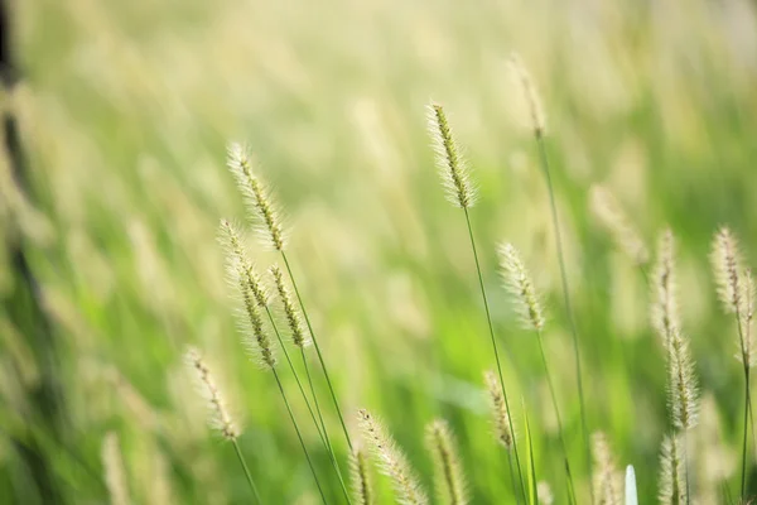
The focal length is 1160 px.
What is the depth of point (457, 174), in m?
0.579
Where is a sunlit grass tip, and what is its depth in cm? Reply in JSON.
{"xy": [256, 196], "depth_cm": 58.0}
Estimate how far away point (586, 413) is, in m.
0.876
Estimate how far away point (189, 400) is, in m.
0.886
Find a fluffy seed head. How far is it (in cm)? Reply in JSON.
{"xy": [665, 289], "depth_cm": 62.3}
